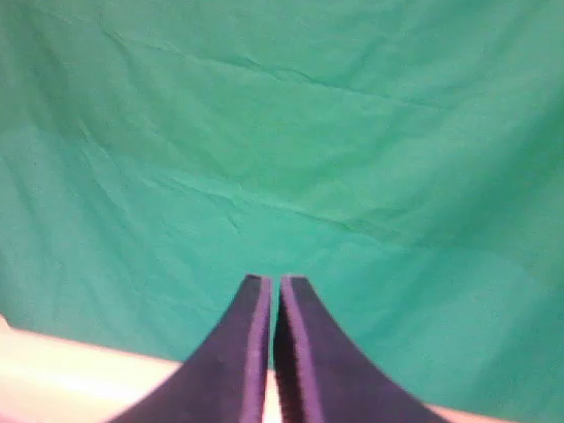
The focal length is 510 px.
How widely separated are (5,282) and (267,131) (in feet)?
1.994

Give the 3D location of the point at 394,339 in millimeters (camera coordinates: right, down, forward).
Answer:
(221, 254, 1014)

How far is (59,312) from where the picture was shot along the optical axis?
1.046m

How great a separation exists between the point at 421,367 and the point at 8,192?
0.868m

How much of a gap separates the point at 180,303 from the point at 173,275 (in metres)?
0.062

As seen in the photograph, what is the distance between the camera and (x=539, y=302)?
37.06 inches

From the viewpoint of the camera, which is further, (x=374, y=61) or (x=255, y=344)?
(x=374, y=61)

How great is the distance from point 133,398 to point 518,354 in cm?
70.8

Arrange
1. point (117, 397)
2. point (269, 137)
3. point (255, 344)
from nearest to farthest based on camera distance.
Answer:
1. point (255, 344)
2. point (117, 397)
3. point (269, 137)

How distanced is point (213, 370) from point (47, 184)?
99.9 cm

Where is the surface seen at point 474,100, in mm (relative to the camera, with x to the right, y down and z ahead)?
(311, -180, 825)

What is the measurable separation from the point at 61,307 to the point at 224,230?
383 mm

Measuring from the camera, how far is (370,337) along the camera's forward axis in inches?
40.17

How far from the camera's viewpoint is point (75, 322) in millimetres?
1049

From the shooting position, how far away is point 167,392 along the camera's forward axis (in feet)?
0.234

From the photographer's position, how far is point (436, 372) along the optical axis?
3.317 feet

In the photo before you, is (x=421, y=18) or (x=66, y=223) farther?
(x=66, y=223)

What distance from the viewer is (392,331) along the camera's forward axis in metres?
1.010

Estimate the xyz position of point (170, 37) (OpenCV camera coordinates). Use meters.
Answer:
(-0.190, -0.298, 0.863)

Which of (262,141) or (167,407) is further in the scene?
(262,141)

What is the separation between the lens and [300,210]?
950 millimetres

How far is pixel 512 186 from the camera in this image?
876 millimetres

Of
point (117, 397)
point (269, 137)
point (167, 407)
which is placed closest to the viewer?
point (167, 407)
